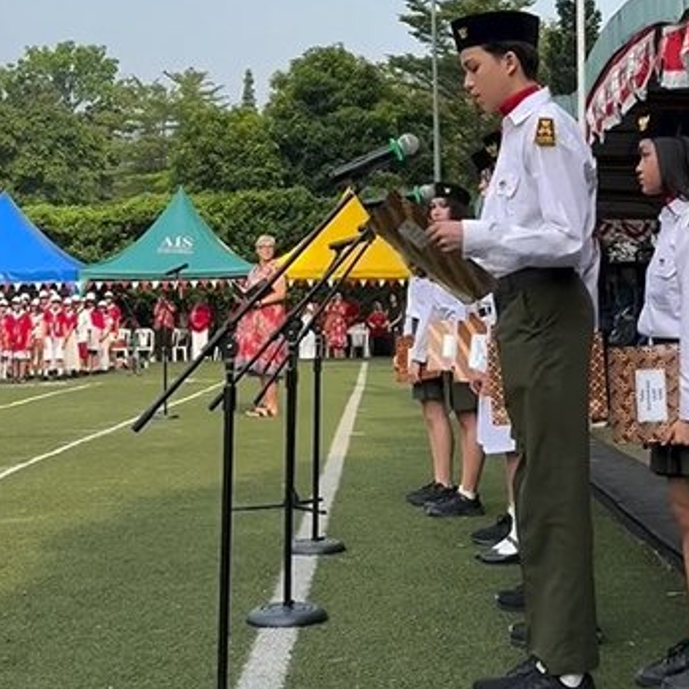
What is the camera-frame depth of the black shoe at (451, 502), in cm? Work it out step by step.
Opposite edges: (424, 506), (483, 505)
Physical size across the view ≈ 34.7 cm
Size in pixels = √((483 − 424)² + (506 − 505)²) = 59 px
Focal length ≈ 1470 px
Depth = focal length × physical size ÷ size in pixels = 1470 × 34.7 ÷ 59 = 864.6 cm
